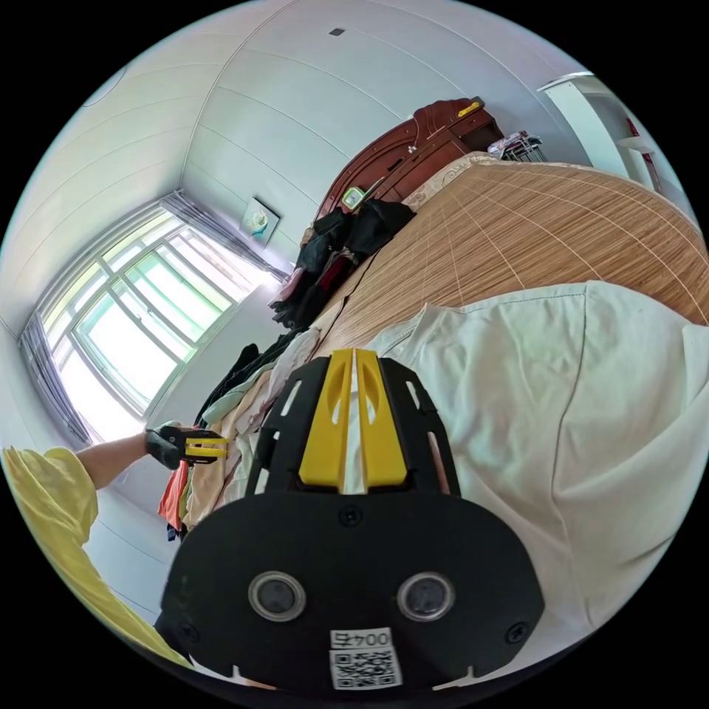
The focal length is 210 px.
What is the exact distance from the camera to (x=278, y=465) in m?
0.060

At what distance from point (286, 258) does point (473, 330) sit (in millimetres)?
2468

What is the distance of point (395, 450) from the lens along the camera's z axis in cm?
6.7

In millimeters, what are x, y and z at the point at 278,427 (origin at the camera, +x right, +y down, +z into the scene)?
(-30, 26, 73)

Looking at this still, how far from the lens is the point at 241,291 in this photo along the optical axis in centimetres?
202.6

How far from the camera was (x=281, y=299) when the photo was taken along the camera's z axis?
108.4cm

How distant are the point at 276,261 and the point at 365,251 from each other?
158.8 centimetres

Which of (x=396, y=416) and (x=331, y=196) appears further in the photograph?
(x=331, y=196)

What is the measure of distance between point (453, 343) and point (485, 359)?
3.8 cm

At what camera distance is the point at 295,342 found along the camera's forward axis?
1.902ft

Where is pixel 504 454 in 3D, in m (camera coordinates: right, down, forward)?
(0.075, 0.048, 0.081)

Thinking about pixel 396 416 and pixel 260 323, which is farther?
pixel 260 323

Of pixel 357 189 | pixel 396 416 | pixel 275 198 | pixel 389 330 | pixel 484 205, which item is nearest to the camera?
pixel 396 416

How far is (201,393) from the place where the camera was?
1.445 metres

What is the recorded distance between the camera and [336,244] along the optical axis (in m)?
1.182

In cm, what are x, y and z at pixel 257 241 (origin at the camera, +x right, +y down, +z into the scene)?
(-115.2, -136.2, 201.7)

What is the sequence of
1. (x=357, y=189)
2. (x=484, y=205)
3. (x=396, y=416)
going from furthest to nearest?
(x=357, y=189) → (x=484, y=205) → (x=396, y=416)

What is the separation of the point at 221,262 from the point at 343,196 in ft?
5.249

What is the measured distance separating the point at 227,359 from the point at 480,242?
6.505 feet

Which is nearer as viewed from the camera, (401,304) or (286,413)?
(286,413)

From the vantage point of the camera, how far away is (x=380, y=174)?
115.1 centimetres

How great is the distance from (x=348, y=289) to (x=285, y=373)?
1.476ft

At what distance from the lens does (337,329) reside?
541 millimetres
